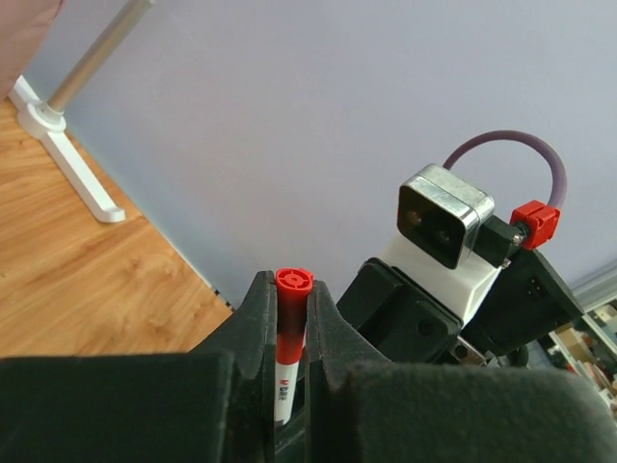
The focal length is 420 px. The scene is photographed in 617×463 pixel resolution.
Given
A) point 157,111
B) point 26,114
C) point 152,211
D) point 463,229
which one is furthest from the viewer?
point 152,211

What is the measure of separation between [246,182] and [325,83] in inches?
8.25

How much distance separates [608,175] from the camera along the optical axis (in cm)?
63.7

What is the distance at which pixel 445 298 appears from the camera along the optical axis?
217 millimetres

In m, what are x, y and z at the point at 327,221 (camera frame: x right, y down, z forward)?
(0.032, -0.017, 0.722)

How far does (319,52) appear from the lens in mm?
634

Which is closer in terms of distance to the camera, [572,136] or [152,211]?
[572,136]

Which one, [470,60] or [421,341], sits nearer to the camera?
[421,341]

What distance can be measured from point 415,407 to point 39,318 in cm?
50.0

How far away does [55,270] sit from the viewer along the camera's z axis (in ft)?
1.572

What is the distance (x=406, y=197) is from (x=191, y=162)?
22.74 inches

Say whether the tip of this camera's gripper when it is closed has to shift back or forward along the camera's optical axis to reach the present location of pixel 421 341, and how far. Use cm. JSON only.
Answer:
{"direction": "forward", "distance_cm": 6.2}

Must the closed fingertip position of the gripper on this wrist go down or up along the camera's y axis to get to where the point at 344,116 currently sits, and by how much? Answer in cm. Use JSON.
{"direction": "up", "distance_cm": 20.2}

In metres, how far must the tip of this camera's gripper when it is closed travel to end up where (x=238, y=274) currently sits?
0.647

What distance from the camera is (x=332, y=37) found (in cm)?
62.4

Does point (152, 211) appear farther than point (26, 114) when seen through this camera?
Yes

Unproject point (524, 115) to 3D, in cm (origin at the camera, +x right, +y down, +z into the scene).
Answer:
(32.1, -17.2, 62.5)

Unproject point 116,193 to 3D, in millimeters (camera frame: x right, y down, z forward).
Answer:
(-307, -61, 652)

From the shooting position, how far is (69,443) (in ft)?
0.098

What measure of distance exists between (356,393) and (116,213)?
0.623 m

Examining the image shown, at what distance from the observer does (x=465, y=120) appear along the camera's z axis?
637 millimetres

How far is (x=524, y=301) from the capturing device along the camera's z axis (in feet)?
0.825

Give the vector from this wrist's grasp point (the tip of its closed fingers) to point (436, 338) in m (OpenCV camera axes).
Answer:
(0.069, 0.033, 0.058)

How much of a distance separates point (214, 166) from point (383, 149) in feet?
0.938

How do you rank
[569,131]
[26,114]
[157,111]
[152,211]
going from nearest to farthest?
[26,114], [569,131], [157,111], [152,211]

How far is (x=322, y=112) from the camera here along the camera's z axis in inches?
26.07
